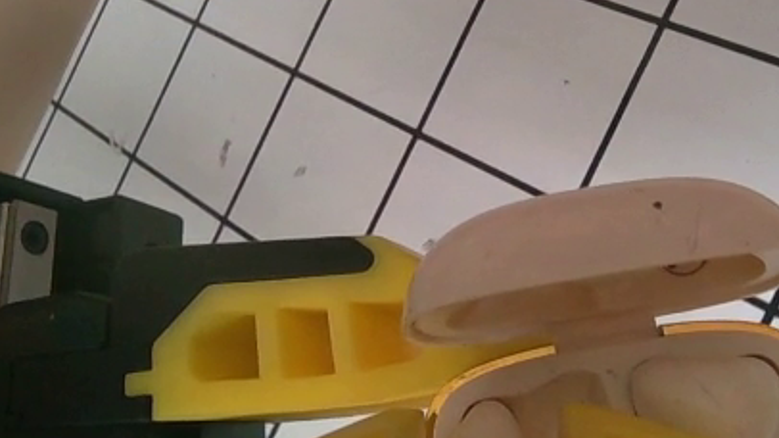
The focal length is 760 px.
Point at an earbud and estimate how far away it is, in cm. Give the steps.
Location: (720, 400)
Edge pixels: (638, 365), (777, 416)
Apparent size = √((777 - 638)² + (416 - 365)²) = 148 px
Real size ≈ 1.8 cm
Distance = focal length × real size / apparent size = 760 × 1.8 / 148 = 9.2 cm
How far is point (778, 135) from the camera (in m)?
0.33
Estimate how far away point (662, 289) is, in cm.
10.0
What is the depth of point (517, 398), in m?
0.10
